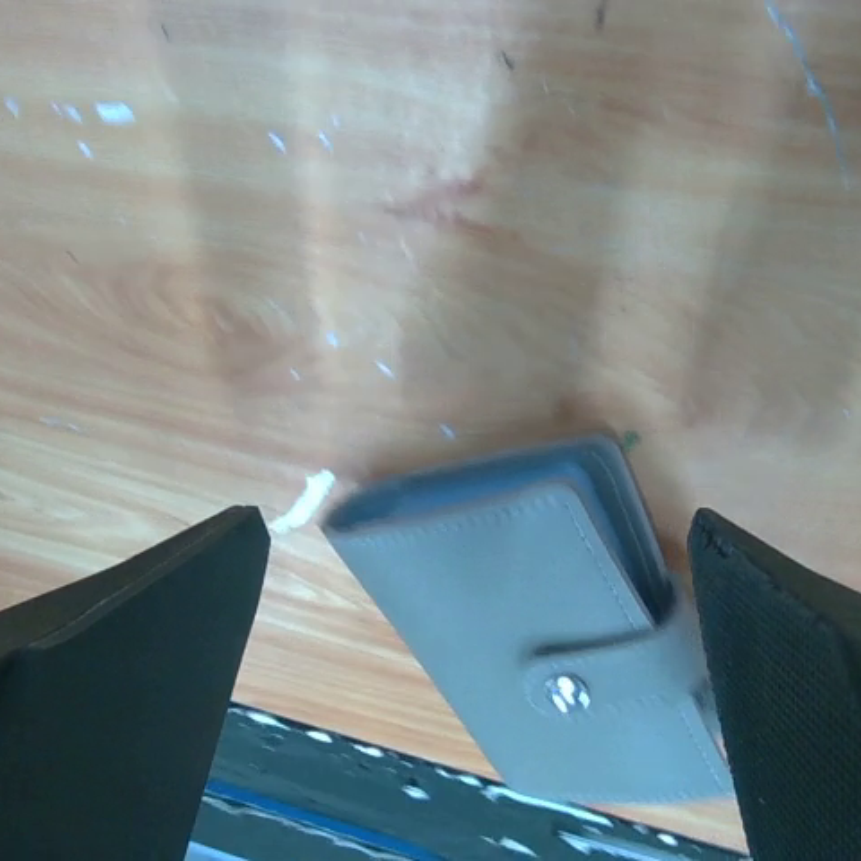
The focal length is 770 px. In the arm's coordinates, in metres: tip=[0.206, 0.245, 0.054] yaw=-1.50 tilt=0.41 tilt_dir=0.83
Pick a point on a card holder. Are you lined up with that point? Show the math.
Card holder: pixel (497, 547)
Going straight down, the gripper lands at: (497, 471)
Error right in the image ≈ 0.002 m
Error up in the image ≈ -0.016 m
Image right, in the arm's axes = (cos(yaw), sin(yaw)) = (cos(-1.50), sin(-1.50)) = (0.071, -0.997)
Image up, in the arm's axes = (-sin(yaw), cos(yaw)) = (0.997, 0.071)
Move = error right * image right + error up * image up = 0.002 * (0.071, -0.997) + (-0.016) * (0.997, 0.071) = (-0.016, -0.003) m
New position = tip + move = (0.206, 0.245) + (-0.016, -0.003) = (0.190, 0.242) m
Length of the move = sqrt((-0.016)^2 + (-0.003)^2) = 0.016 m
Lined up (within 0.02 m)? 0.016 < 0.02, so yes
